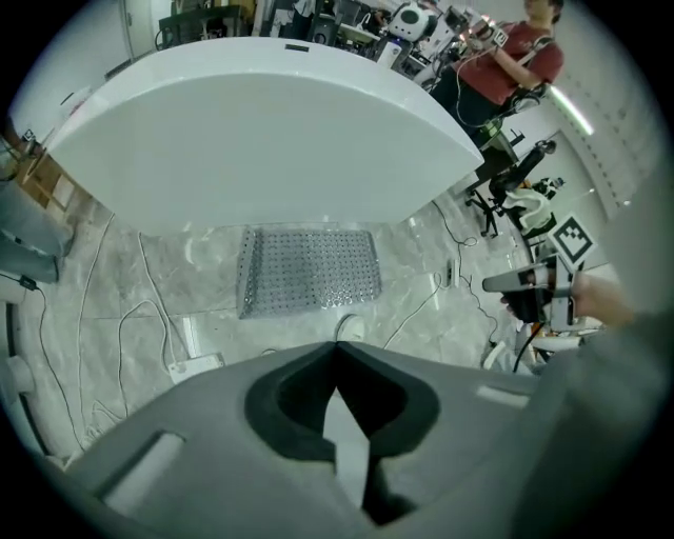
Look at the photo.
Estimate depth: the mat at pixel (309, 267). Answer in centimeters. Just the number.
66.8

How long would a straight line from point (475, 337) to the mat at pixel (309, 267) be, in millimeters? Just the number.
1378

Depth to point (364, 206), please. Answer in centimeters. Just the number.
68.5

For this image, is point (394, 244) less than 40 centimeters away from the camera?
no

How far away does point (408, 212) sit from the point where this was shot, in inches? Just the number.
31.6

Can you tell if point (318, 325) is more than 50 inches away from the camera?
no

